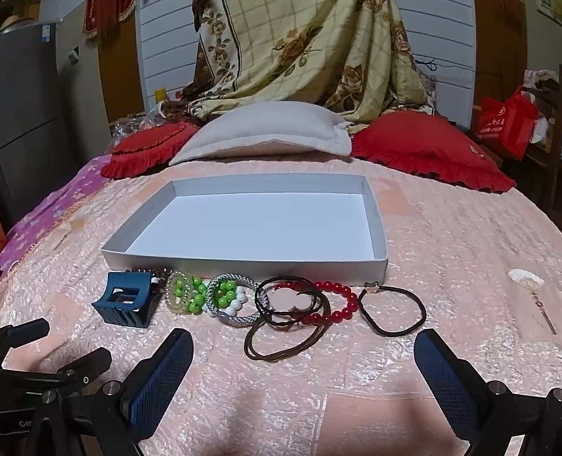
**Report the depth value at the white tray at (376, 227). Report lengths in centimeters. Round it. Don't use digits.**
Twenty-eight centimetres.

**Farther one, the surface at (331, 383) or the surface at (211, 255)?**
The surface at (211, 255).

**Is it more than 59 centimetres from the camera to the surface at (116, 217)? Yes or no?**
No.

